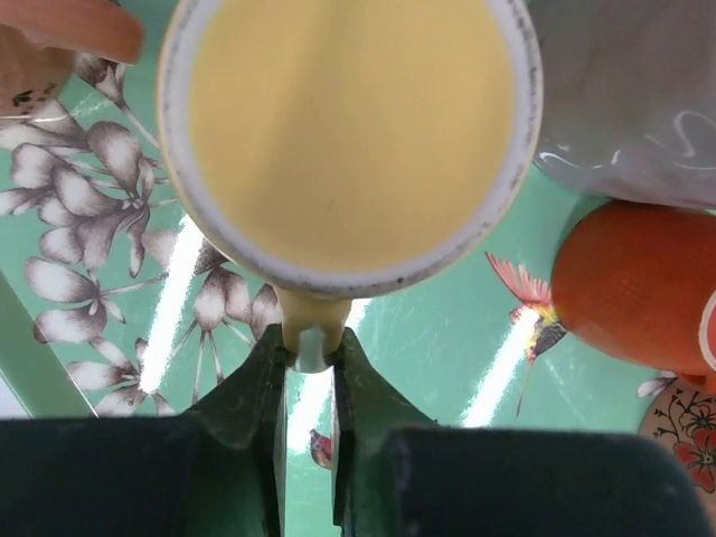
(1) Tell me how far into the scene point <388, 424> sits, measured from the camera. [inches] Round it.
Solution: 3in.
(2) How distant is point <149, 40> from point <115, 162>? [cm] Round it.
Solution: 4cm.
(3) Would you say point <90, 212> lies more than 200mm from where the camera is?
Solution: No.
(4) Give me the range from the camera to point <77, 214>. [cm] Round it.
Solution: 16cm.
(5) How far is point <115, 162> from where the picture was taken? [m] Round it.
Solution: 0.16m.
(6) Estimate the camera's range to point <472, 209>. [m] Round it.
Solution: 0.10m.
